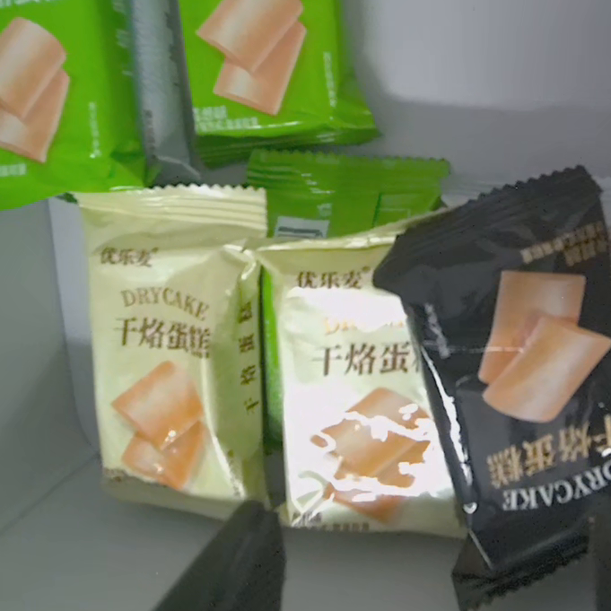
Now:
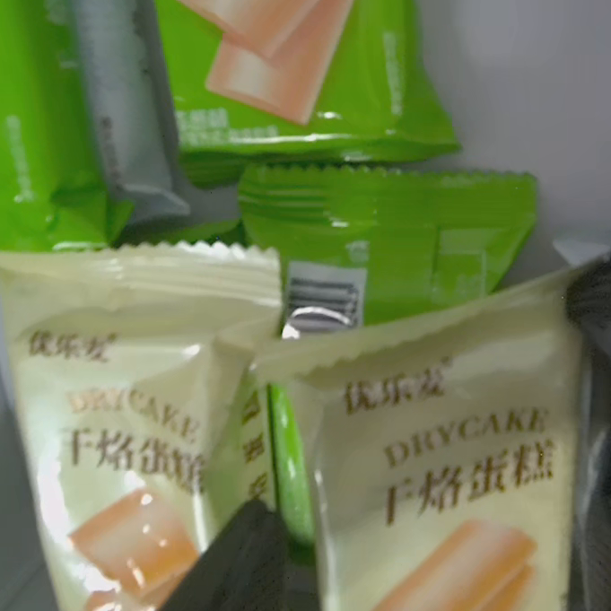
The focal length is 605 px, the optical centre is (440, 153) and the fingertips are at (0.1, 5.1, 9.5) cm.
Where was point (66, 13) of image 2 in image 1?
[129, 42]
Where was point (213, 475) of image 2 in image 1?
[216, 348]
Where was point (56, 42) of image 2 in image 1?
[121, 58]
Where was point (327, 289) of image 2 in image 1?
[302, 233]
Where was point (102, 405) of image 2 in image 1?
[145, 299]
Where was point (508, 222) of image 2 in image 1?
[424, 190]
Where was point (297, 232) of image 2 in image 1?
[286, 198]
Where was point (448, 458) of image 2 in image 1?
[365, 337]
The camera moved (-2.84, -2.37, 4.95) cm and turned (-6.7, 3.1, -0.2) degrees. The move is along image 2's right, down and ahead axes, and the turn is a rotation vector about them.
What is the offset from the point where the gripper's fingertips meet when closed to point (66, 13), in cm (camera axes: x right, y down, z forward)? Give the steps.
Same point in image 1: (129, 42)
Lens distortion: small
Corrected for the turn = (129, 42) rotated by (6.7, -3.1, 0.2) degrees = (77, -39)
Disparity in y = -39 - 13 = -52 px
Pixels from centre = -39 - 153 = -192 px
Depth = (focal length · move down - pixels from centre · move ahead) / disparity = (605 · (-2.37) - (-192) · 4.95) / (-52) = (-1433.85 - (-950.4)) / (-52) = -483.45 / (-52) = 9.3 cm
Right of the camera = (x - centre x) · depth / focal length = (66 - 440) · 9.3 / 605 = -5.7 cm
Down from the camera = (y - centre y) · depth / focal length = (13 - 153) · 9.3 / 605 = -2.2 cm
Offset = (right, down, depth) - fingertips = (-5.7, -2.2, 9.3) - (0.1, 5.1, 9.5) = (-5.8, -7.3, -0.2) cm
If I closed now, would that point be between the fingertips? no
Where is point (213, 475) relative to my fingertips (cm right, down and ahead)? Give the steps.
Same point in image 1: (216, 348)
Lens distortion: small
Corrected for the turn = (216, 348) rotated by (6.7, -3.1, 0.2) degrees = (185, 275)
Disparity in y = 275 - 475 = -200 px
Pixels from centre = 275 - 153 = 122 px
Depth = (focal length · move down - pixels from centre · move ahead) / disparity = (605 · (-2.37) - 122 · 4.95) / (-200) = (-1433.85 - 603.9) / (-200) = -2037.75 / (-200) = 10.2 cm
Right of the camera ≈ -3.8 cm
Down from the camera ≈ 5.1 cm
Offset = (right, down, depth) - fingertips = (-3.8, 5.1, 10.2) - (0.1, 5.1, 9.5) = (-3.9, 0.0, 0.7) cm
If I closed now, would that point be between the fingertips? maybe
